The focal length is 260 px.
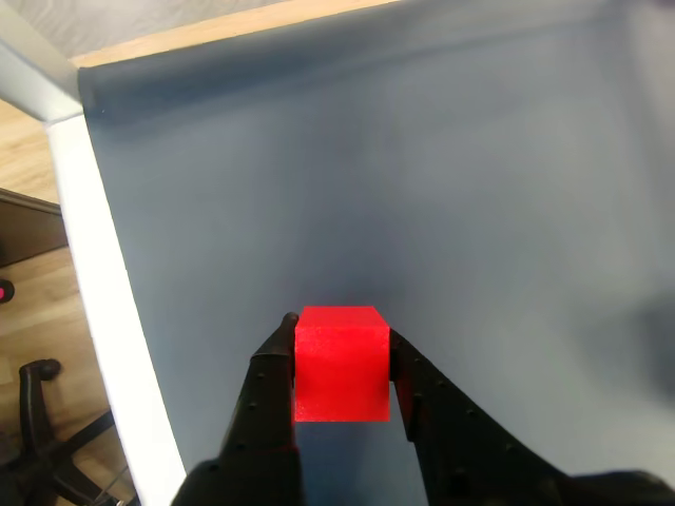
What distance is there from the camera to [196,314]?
0.642ft

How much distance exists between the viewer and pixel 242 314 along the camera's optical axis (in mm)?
197

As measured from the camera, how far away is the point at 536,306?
0.203 meters

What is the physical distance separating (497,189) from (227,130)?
21.7cm

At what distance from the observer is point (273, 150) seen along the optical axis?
7.95 inches

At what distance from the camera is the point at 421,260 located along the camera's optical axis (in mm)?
202

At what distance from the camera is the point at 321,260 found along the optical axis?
0.655ft

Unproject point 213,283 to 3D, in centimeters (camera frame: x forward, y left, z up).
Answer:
(19.7, 8.8, -2.3)

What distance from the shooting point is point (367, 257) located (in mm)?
201

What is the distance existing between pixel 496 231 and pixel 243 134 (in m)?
0.212

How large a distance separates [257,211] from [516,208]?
203 mm

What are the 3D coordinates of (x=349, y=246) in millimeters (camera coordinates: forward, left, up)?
(201, -15, 5)

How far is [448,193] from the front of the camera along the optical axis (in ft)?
0.670

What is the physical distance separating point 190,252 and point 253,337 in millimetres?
81
